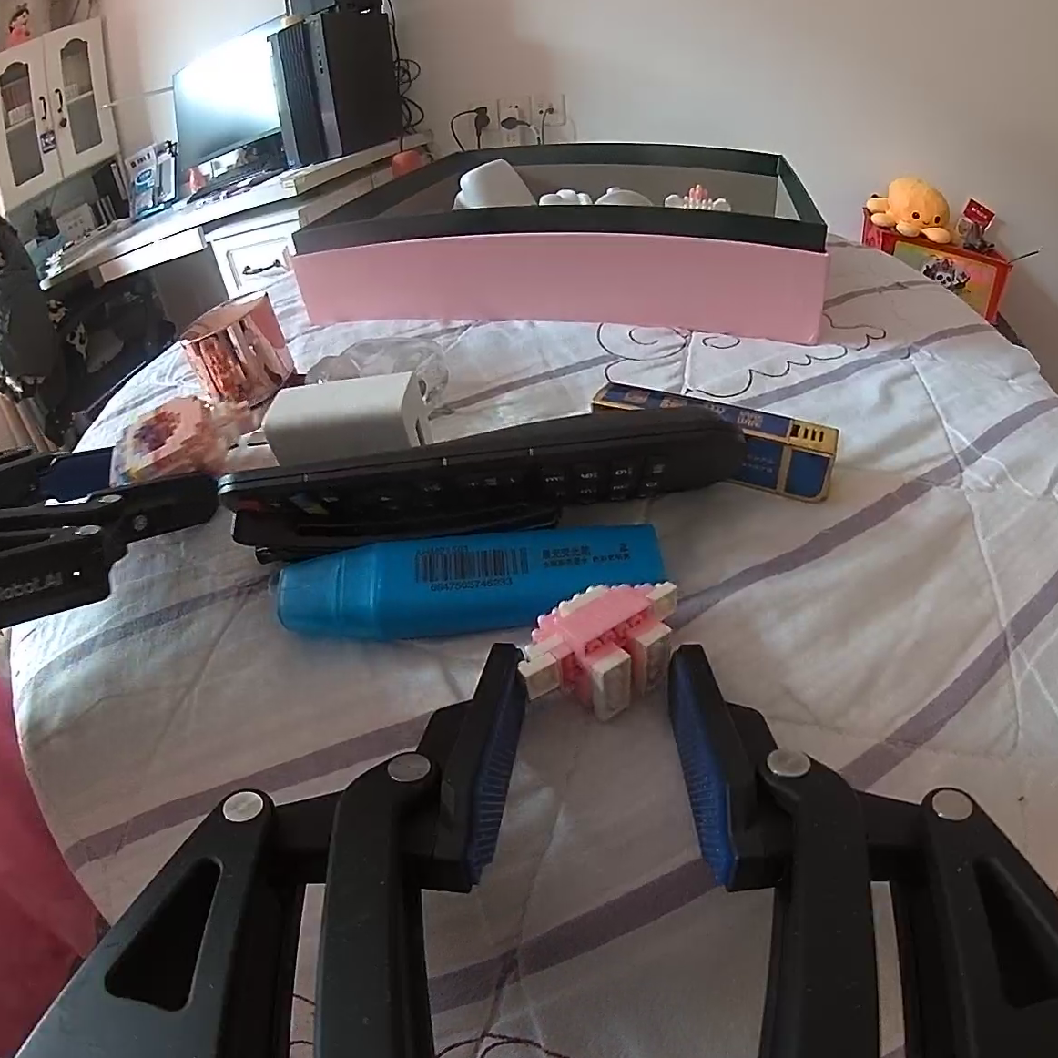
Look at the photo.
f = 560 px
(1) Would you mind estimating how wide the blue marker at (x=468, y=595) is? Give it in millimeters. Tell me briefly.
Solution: The estimated width of the blue marker at (x=468, y=595) is 25 mm.
